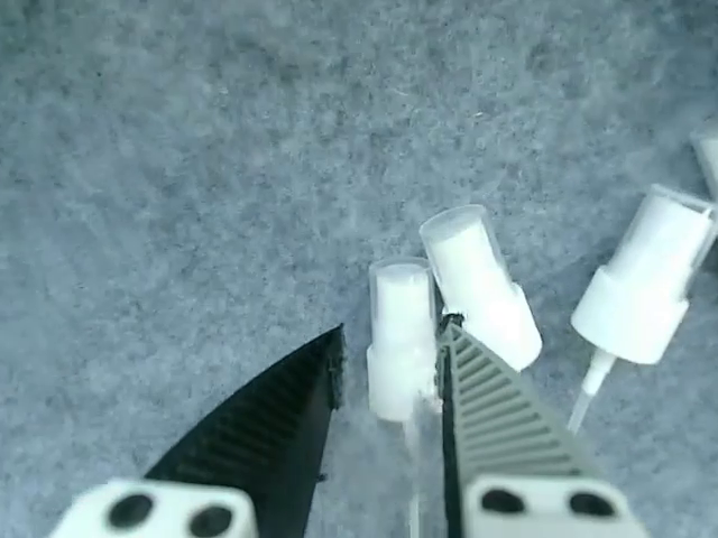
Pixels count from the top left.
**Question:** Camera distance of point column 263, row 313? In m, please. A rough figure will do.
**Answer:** Approx. 0.16 m.

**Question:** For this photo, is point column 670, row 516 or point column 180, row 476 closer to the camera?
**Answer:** Point column 180, row 476.

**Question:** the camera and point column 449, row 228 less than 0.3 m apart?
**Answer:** Yep.

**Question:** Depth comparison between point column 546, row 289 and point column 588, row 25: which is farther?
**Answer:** Point column 546, row 289.

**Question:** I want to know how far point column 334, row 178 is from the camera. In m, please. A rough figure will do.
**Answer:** Approx. 0.14 m.

